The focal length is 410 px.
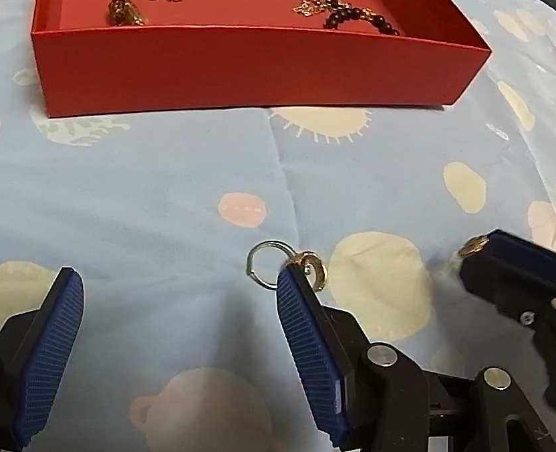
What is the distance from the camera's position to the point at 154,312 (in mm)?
139

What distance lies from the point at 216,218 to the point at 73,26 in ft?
0.45

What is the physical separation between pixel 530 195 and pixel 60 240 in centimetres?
27.6

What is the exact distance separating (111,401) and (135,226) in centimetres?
6.6

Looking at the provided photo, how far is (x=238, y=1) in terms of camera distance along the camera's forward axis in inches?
9.34

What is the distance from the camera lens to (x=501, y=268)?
148 millimetres

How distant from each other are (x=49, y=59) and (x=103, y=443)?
14.0 cm

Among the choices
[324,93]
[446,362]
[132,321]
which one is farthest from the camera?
[324,93]

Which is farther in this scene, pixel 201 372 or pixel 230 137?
pixel 230 137

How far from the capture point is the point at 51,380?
81 millimetres

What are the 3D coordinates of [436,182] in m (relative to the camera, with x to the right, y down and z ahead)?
(0.088, -0.021, 0.217)

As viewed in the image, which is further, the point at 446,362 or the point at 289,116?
the point at 289,116

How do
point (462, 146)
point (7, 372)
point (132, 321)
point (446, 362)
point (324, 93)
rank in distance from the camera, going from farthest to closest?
point (462, 146), point (324, 93), point (446, 362), point (132, 321), point (7, 372)

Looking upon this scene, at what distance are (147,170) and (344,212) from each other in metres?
0.09

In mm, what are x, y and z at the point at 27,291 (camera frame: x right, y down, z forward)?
(-86, 26, 125)

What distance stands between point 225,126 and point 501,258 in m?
0.14

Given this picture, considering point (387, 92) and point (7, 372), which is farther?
point (387, 92)

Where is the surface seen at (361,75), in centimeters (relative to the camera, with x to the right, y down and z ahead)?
(4.5, -7.3, 19.6)

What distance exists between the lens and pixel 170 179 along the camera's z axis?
0.17 metres

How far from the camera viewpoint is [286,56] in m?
0.17

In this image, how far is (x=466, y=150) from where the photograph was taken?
24.0 cm

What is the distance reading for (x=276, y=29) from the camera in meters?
0.15

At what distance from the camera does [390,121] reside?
227mm
